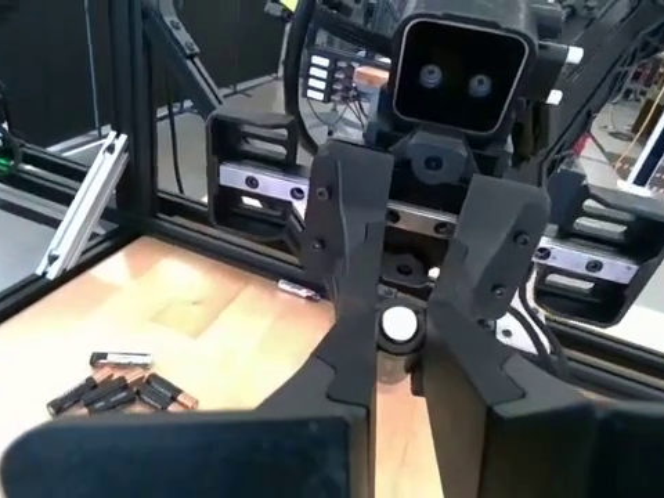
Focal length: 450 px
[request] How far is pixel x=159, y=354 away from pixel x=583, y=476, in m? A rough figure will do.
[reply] About 0.36 meters apart.
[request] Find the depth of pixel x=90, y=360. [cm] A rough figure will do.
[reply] The depth is 33 centimeters.
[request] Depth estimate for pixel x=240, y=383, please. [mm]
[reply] 346 millimeters from the camera.
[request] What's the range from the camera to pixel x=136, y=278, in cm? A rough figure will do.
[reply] Pixel x=136, y=278 sits about 43 centimeters away.
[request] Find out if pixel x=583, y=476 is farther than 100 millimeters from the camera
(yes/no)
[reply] no
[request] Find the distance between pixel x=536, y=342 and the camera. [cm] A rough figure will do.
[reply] Its depth is about 40 centimeters.
